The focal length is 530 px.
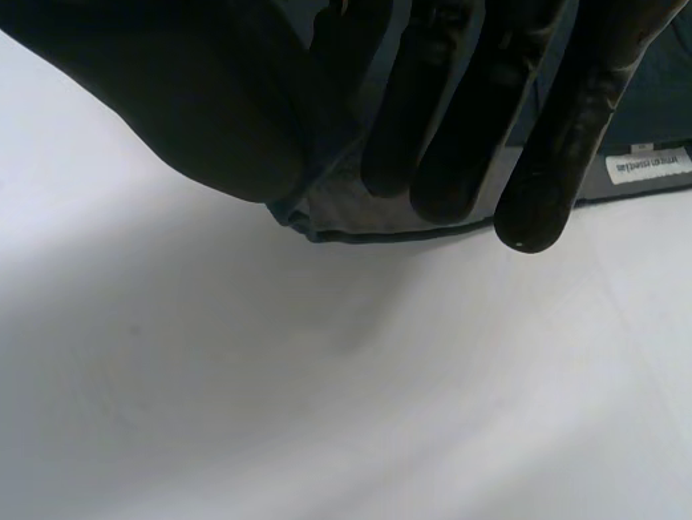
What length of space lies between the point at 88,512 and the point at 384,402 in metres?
0.115

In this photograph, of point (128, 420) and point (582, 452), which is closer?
point (128, 420)

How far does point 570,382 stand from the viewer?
10.03 inches

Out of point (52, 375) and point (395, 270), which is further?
point (395, 270)

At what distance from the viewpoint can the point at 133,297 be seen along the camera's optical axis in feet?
0.664

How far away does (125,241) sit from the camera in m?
0.204

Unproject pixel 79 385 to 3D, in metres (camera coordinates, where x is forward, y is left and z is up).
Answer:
(0.194, 0.096, -0.045)

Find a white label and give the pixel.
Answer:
[650,165]

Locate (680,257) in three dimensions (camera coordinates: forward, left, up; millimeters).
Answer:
(306, -202, 1)

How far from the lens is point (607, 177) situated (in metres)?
0.294

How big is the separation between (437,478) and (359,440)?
3.8 cm

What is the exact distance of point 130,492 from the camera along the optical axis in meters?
0.195

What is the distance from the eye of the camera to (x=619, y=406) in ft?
0.862

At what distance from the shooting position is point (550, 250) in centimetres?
27.0

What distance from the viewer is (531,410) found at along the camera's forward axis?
9.57 inches

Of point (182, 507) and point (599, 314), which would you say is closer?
point (182, 507)

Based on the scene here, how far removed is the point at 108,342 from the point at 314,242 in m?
0.087

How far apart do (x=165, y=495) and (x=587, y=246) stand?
0.234 m
